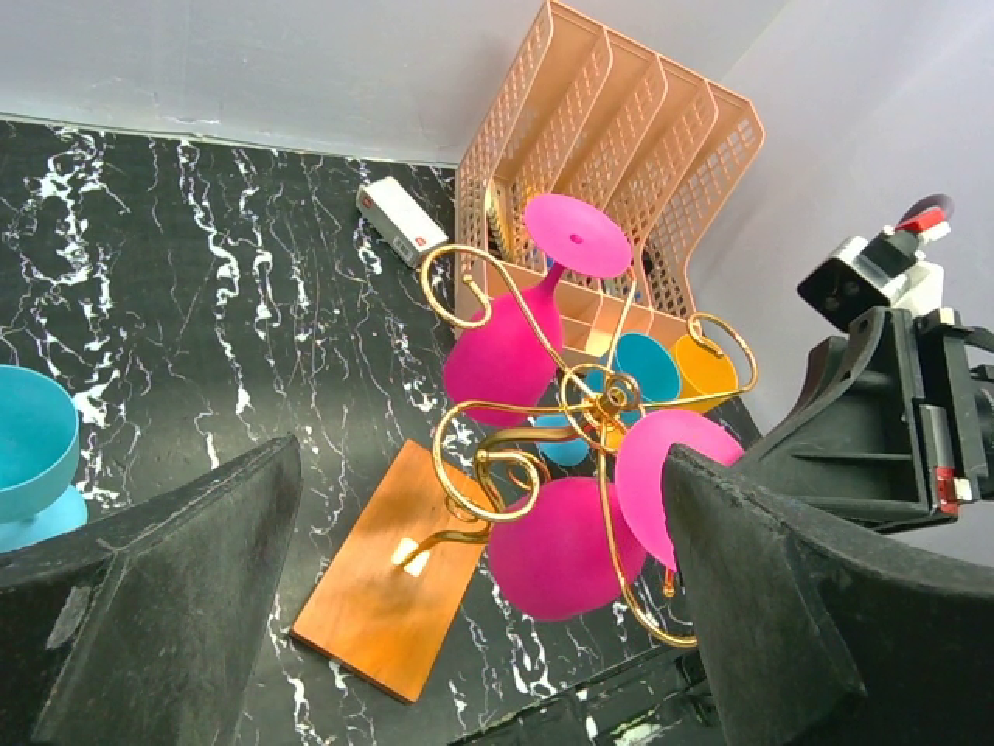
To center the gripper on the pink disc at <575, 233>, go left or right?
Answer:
Right, that's it.
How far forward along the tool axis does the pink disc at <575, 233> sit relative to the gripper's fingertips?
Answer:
That'd be 0.24 m.
